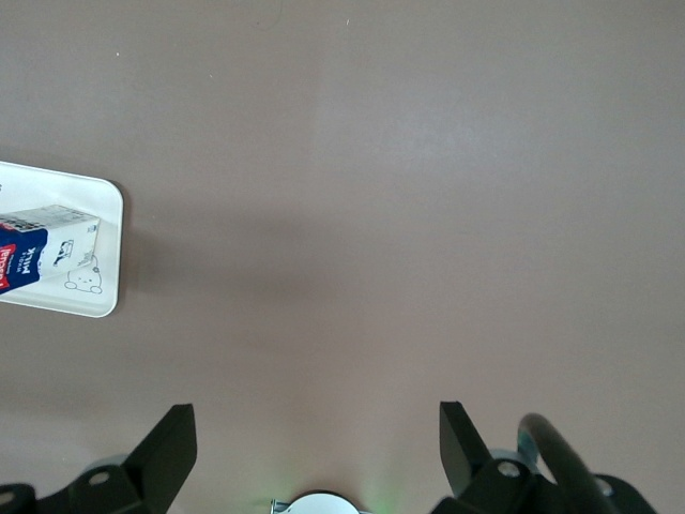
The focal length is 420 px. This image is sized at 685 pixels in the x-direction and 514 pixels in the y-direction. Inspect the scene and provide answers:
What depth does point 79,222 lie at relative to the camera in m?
0.584

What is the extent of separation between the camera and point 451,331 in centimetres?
65.8

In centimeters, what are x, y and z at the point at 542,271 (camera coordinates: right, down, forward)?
(30.2, 2.0, 63.3)

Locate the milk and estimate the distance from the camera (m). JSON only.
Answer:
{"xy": [43, 252], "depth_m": 0.522}

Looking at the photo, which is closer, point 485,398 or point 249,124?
point 249,124

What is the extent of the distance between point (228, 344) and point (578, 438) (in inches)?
23.90

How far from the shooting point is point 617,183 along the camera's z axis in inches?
23.70

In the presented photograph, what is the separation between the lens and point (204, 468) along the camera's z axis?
0.726m

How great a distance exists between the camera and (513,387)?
67.6 centimetres

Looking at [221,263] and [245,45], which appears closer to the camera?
[245,45]

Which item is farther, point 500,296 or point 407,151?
point 500,296

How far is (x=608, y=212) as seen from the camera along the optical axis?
0.611m

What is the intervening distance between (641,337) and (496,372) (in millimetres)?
234

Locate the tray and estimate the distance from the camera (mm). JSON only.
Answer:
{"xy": [102, 306], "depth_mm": 655}

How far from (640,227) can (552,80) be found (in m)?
0.256

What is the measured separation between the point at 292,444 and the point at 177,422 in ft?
2.091

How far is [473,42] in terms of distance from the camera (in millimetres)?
566

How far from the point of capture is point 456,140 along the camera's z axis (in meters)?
0.595

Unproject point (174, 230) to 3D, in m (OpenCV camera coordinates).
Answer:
(-0.261, -0.043, 0.635)
